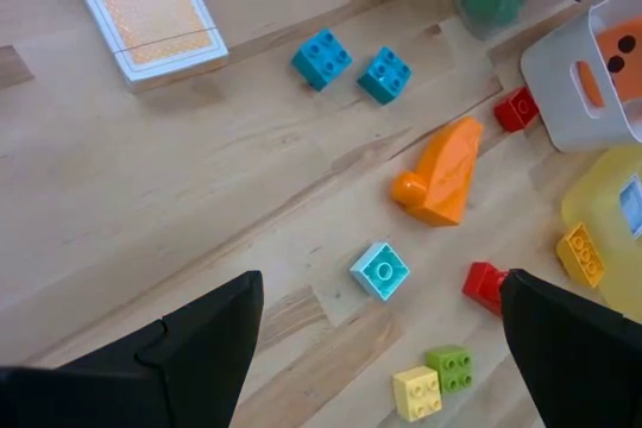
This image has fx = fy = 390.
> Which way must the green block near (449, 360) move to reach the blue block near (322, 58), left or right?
left
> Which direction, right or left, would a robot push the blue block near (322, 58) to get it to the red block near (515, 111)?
right
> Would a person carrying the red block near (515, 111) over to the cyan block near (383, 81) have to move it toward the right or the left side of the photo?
left
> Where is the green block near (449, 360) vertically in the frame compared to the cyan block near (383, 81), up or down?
down
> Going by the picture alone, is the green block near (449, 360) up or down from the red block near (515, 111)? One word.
down
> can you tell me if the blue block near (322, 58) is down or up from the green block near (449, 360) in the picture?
up
